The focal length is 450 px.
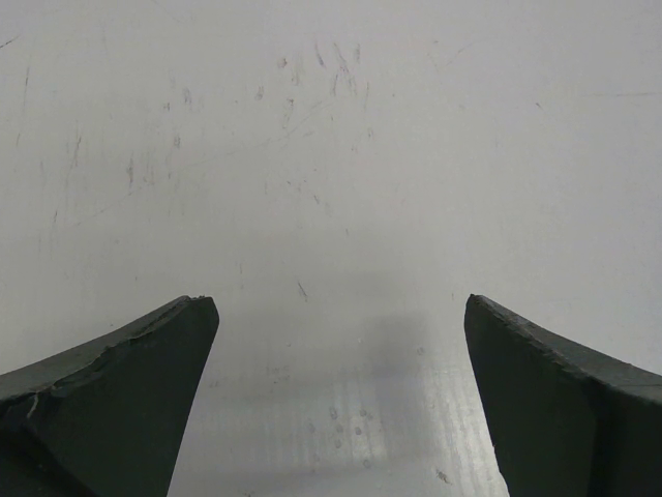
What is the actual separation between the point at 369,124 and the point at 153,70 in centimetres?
12.4

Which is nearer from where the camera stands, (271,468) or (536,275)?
(271,468)

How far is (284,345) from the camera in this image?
0.202 meters

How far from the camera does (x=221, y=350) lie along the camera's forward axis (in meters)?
0.201

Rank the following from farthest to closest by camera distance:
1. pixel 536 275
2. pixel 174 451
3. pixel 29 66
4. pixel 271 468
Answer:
pixel 29 66 → pixel 536 275 → pixel 271 468 → pixel 174 451

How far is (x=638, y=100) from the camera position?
9.92 inches

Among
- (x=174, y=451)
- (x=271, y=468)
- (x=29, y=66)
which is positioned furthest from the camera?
(x=29, y=66)

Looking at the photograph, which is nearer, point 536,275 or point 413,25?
point 536,275

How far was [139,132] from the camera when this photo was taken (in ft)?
0.778

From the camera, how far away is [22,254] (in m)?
0.213

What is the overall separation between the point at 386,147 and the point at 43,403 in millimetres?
200

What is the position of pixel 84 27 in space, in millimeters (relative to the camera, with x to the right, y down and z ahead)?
(-142, -127, 260)

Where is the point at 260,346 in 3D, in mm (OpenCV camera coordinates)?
(-32, 44, 202)

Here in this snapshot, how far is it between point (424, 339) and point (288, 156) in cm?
11.4

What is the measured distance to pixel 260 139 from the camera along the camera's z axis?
0.237 metres

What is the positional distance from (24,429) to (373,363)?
0.153 metres

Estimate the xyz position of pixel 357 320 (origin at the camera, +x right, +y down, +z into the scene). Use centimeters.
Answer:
(1.2, 3.3, 20.7)

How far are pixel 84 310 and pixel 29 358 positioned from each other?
3.0 cm

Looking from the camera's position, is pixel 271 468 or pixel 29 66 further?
pixel 29 66

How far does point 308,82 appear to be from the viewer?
0.822ft

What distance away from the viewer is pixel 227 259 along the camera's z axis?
0.705ft

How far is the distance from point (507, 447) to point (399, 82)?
0.659ft

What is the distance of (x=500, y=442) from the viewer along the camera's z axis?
11.8 centimetres
